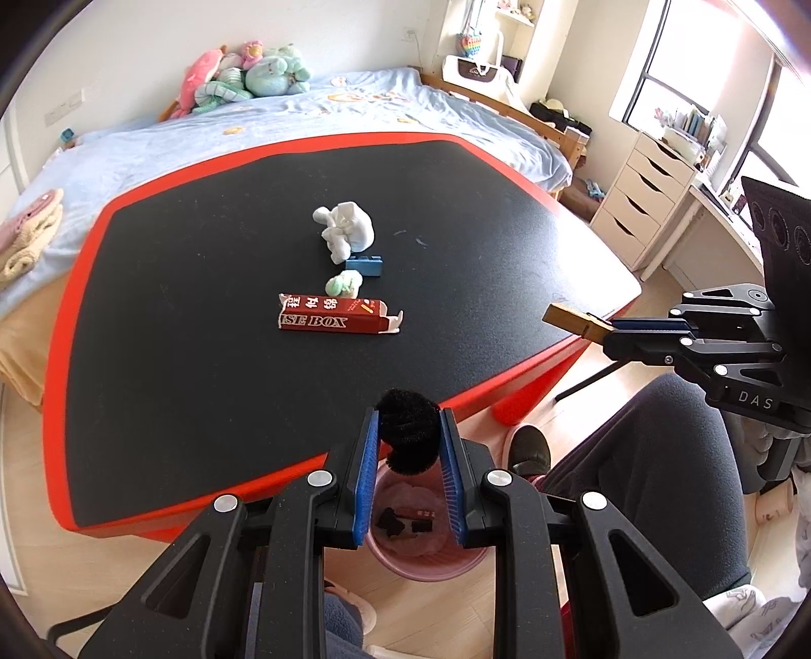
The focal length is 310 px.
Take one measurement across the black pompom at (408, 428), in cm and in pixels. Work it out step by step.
Real size ≈ 3.4 cm
Endpoints: (407, 390), (410, 475)
Size in pixels = √((410 - 407)² + (475 - 390)²) = 85 px
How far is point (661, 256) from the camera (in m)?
1.14
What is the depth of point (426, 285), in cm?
27.2
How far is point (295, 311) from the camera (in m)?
0.22
